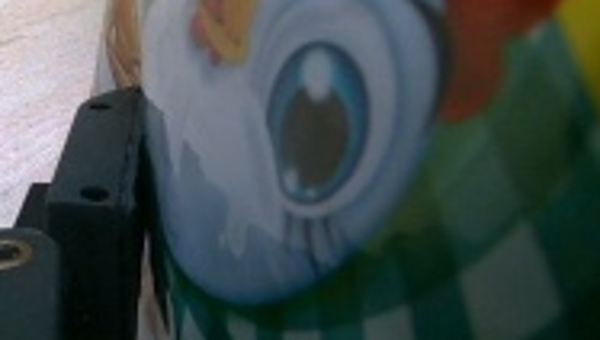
<question>depth of the point at (412, 165)
In cm, please. Digits only.</question>
<answer>5.4</answer>
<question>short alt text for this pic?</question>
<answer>Cartoon face with a large blue eye printed on a colorful surface, next to black gripper parts.</answer>
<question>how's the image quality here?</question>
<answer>It's soft and blurry, with the printed surface fairly dim and the upper left much brighter.</answer>
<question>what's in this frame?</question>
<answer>A close-up of a colorful printed surface showing a cartoon face with a big blue eye and a green checkered pattern, with black gripper parts at the left edge.</answer>
